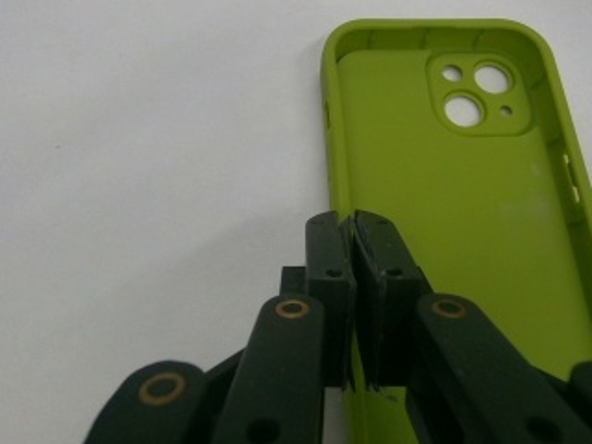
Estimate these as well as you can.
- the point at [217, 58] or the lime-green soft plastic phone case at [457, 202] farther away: the point at [217, 58]
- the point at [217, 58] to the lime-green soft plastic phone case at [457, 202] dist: 3.7 inches
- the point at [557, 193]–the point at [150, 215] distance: 4.6 inches
